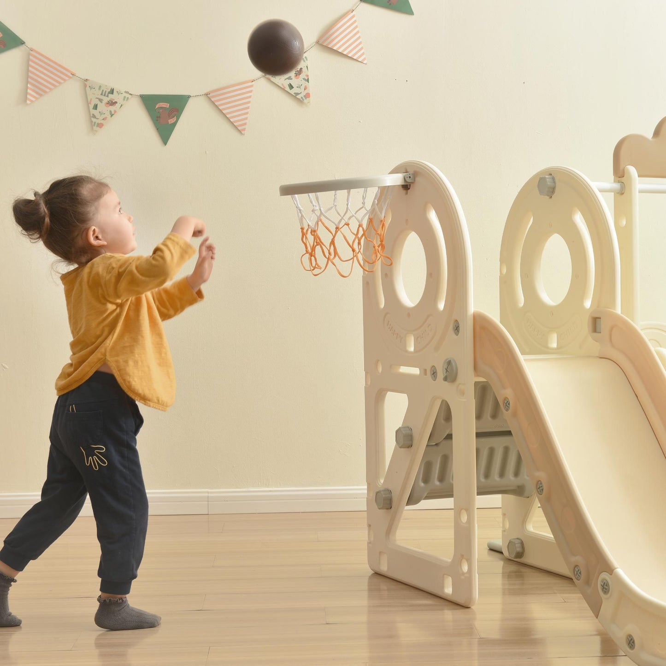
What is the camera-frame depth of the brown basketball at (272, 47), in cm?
419.8
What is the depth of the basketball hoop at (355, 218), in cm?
413.0
